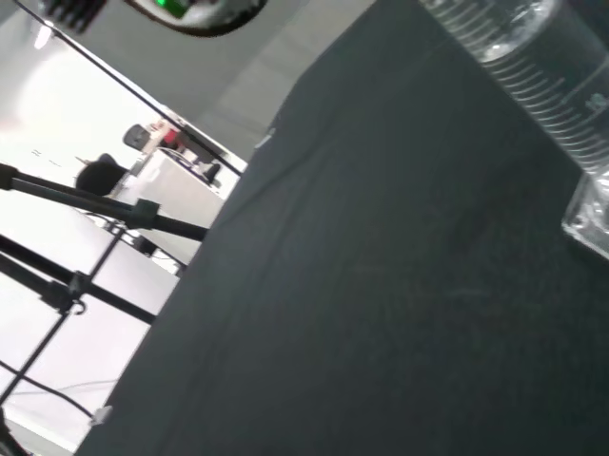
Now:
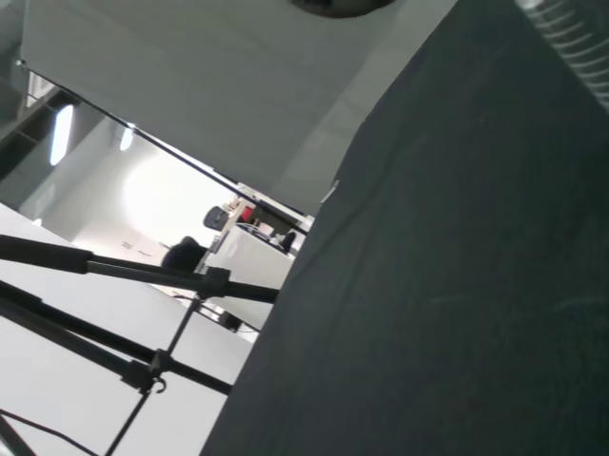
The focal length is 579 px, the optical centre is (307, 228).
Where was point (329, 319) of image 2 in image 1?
[259, 269]
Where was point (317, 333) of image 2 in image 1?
[246, 280]
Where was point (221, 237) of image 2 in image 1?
[143, 160]
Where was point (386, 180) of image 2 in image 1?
[324, 142]
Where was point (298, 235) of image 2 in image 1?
[222, 167]
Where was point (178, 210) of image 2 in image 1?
[96, 123]
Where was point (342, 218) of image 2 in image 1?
[277, 170]
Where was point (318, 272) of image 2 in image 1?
[250, 220]
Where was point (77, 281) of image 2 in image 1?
out of view
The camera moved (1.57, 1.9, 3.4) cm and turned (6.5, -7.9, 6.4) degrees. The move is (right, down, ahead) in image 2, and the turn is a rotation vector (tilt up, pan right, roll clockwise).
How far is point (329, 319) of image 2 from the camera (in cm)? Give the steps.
Same point in image 1: (259, 269)
Lens distortion: small
With the camera's turn undone = (259, 269) rotated by (-6.5, 7.9, -6.4) degrees = (347, 336)
Shift in x = 347 - 329 = 18 px
Pixels from centre = 347 - 307 = 40 px
Depth = (focal length · move right - pixels from centre · move ahead) / shift = (579 · 1.57 - 40 · 3.4) / 18 = (909.03 - 136) / 18 = 773.03 / 18 = 42.9 cm
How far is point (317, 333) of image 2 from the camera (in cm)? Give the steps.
Same point in image 1: (246, 280)
Lens distortion: small
With the camera's turn undone = (246, 280) rotated by (-6.5, 7.9, -6.4) degrees = (336, 349)
Shift in x = 336 - 317 = 19 px
Pixels from centre = 336 - 307 = 29 px
Depth = (focal length · move right - pixels from centre · move ahead) / shift = (579 · 1.57 - 29 · 3.4) / 19 = (909.03 - 98.6) / 19 = 810.43 / 19 = 42.7 cm
